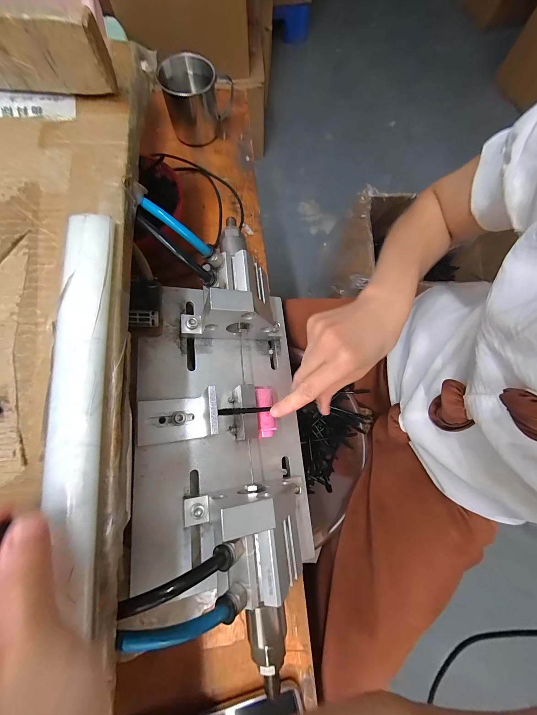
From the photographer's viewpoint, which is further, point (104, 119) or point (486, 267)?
point (486, 267)

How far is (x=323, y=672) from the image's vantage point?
0.287m

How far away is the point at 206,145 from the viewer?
0.398m

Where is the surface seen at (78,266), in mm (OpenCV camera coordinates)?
(-119, -57, 166)

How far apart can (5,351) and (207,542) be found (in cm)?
20.3

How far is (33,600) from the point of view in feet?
0.332

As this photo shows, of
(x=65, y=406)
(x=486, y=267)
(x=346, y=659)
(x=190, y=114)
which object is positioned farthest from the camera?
(x=486, y=267)

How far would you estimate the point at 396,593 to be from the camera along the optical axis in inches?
13.22

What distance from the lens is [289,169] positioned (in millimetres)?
1455

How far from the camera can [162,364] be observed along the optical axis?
0.256 metres

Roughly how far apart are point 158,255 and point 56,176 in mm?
128

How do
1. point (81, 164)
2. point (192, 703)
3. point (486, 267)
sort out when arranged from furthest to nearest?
point (486, 267) → point (192, 703) → point (81, 164)

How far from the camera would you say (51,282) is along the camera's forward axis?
175 mm

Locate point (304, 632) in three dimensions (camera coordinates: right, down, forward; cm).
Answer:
(3.4, 26.2, 25.3)

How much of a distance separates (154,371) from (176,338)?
3.9 cm

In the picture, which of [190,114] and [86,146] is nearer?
[86,146]

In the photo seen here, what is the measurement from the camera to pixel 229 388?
0.273 m

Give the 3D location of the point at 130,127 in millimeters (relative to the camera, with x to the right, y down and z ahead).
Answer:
(-111, -185, 214)

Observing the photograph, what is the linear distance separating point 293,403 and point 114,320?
15.0 centimetres

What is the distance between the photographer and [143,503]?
22.1 cm

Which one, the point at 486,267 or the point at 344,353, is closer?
the point at 344,353

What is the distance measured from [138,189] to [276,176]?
1531mm

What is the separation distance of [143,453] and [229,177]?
38.1 centimetres
